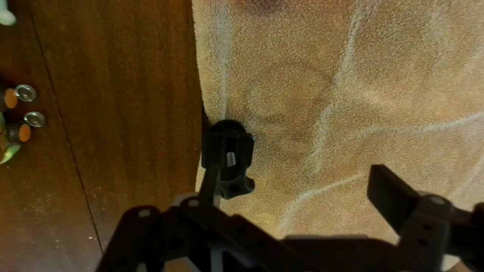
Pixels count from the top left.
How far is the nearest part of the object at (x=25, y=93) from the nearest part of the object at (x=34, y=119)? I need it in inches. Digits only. 0.5
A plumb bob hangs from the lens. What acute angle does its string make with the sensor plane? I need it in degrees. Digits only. 54
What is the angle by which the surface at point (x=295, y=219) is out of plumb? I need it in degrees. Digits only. 89
